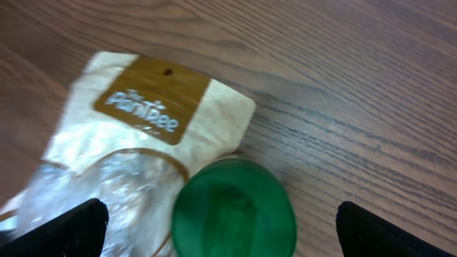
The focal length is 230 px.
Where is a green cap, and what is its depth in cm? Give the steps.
Pixel: (233, 217)
Edges: (174, 207), (291, 207)
Size in the image = 291 - 174 = 117 px
Actual size ~ 6.0 cm
Distance = focal length * actual size / size in the image = 230 * 6.0 / 117 = 11.8 cm
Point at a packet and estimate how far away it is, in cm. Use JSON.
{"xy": [154, 118], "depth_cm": 17.0}
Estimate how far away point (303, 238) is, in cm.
19.1
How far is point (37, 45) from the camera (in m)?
0.23
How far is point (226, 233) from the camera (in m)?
0.12
